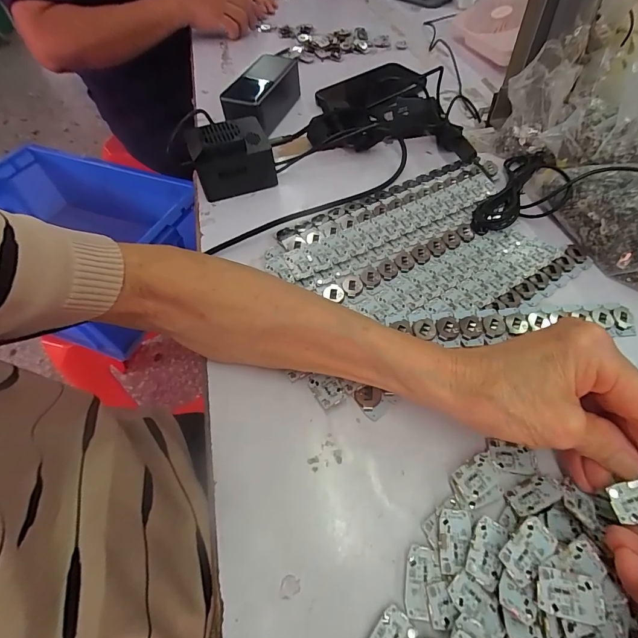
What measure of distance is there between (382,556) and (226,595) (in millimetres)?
82

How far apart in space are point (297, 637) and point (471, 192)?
1.202 feet

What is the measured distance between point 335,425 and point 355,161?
0.310 m

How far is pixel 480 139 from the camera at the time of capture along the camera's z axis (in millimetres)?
435

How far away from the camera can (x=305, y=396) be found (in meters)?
0.261

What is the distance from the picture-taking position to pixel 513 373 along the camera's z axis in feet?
0.595

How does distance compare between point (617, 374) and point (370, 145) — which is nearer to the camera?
point (617, 374)

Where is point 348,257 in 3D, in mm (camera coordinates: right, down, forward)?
(28, -56, 319)

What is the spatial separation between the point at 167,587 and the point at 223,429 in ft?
0.508

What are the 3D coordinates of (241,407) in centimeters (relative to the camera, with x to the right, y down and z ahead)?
(-5.0, 5.7, 26.3)

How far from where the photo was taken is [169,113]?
861 mm

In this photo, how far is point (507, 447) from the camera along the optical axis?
22.7cm

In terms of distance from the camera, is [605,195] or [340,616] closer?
[340,616]

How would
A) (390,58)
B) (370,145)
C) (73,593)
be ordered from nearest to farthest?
1. (73,593)
2. (370,145)
3. (390,58)

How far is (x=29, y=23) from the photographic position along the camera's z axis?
59.5cm

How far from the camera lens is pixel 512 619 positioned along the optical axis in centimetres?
17.7

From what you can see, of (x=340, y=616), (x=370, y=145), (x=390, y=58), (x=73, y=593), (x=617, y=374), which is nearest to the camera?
(x=617, y=374)

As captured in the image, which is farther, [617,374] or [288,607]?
[288,607]

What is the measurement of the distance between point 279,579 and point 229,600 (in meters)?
0.025

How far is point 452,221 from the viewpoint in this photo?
342 millimetres

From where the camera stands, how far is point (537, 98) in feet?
1.188

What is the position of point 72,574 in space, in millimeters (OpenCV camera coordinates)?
(-163, 169, 285)

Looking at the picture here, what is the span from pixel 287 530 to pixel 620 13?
543 mm
